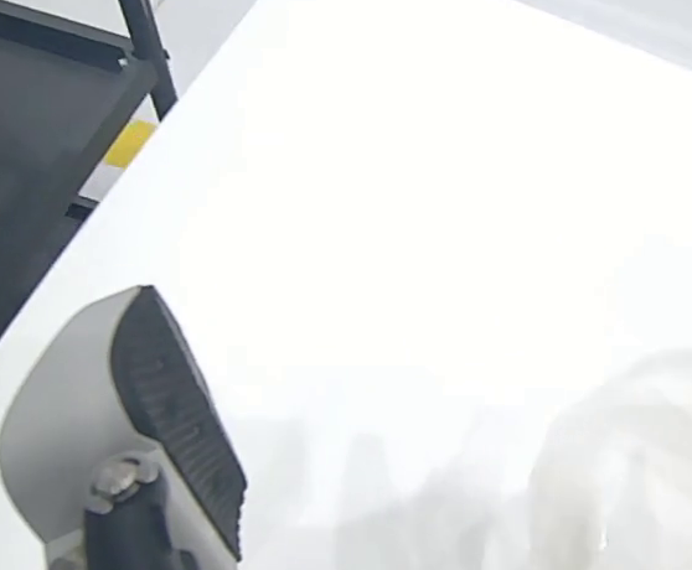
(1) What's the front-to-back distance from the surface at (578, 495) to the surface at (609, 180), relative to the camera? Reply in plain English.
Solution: 7.8cm farther.
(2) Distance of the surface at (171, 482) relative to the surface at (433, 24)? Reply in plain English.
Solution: approx 33.6cm
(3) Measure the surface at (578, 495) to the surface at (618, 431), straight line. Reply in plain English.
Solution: 3.5cm
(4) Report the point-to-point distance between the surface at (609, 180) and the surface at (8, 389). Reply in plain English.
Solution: Roughly 29.8cm.
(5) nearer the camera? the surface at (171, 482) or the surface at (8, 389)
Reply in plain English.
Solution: The surface at (171, 482) is in front.
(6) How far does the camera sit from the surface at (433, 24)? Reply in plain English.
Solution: Around 35.9cm.
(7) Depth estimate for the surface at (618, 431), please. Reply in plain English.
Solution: 24.5cm.
